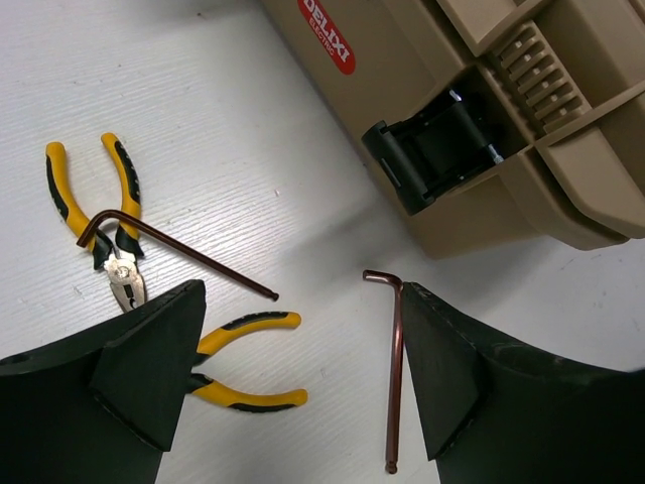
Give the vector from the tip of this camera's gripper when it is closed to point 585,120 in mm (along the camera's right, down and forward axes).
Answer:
(122, -71, 20)

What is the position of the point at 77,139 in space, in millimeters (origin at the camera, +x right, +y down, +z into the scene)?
(-181, -81, 299)

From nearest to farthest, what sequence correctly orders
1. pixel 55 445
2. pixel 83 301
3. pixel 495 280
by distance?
pixel 55 445
pixel 83 301
pixel 495 280

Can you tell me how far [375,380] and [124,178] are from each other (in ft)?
0.83

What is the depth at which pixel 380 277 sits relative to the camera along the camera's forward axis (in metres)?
0.34

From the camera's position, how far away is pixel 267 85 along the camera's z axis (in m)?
0.36

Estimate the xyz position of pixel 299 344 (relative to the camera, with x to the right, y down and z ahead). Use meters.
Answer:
(-0.012, 0.078, 0.314)

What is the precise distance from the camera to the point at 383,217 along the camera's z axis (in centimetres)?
36.2

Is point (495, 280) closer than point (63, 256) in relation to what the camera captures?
No

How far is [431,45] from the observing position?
0.20 metres

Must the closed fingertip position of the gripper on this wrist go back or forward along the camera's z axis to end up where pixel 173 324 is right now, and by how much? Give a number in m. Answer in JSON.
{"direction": "back", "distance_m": 0.031}

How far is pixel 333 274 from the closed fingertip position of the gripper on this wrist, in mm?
187

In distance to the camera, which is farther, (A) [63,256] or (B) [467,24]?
(A) [63,256]

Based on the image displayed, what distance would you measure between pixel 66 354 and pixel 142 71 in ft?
1.03

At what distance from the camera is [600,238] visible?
0.20 meters

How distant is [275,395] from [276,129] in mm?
222

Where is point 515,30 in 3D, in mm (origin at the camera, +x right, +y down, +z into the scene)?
(92, -99, 180)

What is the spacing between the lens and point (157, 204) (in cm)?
30.6

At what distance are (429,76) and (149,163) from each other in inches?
8.54

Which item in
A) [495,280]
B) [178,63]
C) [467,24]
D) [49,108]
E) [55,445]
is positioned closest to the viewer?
[55,445]

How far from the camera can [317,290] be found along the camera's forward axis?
32.8 centimetres

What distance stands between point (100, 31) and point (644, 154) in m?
0.38

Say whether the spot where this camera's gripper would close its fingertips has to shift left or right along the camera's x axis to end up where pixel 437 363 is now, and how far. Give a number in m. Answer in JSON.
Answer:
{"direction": "right", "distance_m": 0.037}

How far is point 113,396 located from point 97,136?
27.9cm

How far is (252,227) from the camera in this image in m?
0.32

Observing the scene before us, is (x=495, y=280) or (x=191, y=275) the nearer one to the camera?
(x=191, y=275)

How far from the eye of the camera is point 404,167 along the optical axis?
201 mm
